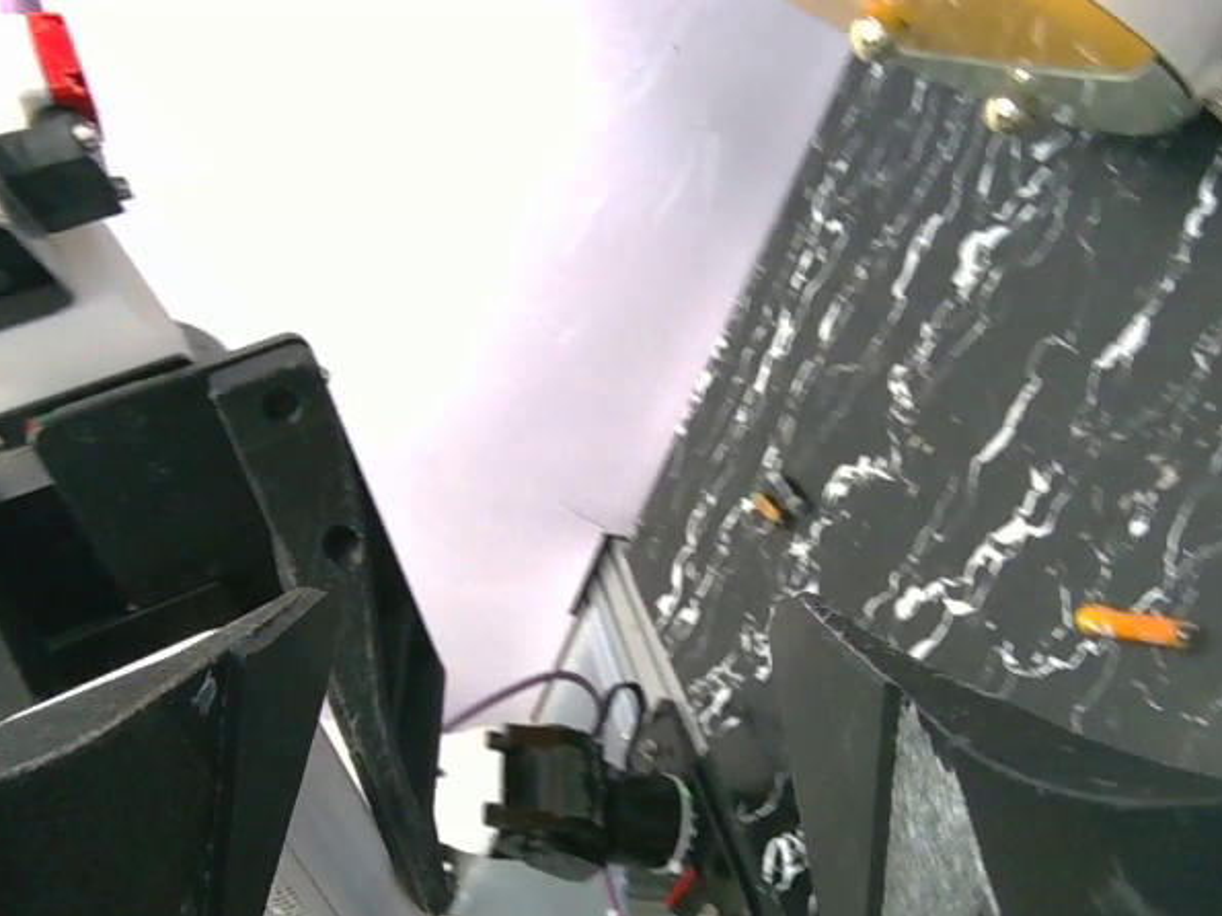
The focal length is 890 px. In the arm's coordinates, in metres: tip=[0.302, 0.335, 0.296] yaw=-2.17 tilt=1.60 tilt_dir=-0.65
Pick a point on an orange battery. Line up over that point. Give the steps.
Orange battery: pixel (1138, 627)
Spot straight below the gripper: right of the picture
Gap right in the picture ≈ -0.051 m
Gap up in the picture ≈ 0.105 m
Picture right, in the arm's axes = (cos(yaw), sin(yaw)) = (cos(-2.17), sin(-2.17)) = (-0.564, -0.826)
Picture up, in the arm's axes = (-sin(yaw), cos(yaw)) = (0.826, -0.564)
Move = gap right × picture right + gap up × picture up = -0.051 × (-0.564, -0.826) + 0.105 × (0.826, -0.564) = (0.115, -0.017) m
New position = tip + move = (0.302, 0.335) + (0.115, -0.017) = (0.417, 0.318) m
Length of the move = √(0.115² + (-0.017)²) = 0.116 m
Lined up before the move (within 0.02 m)? 0.116 ≥ 0.02, so no
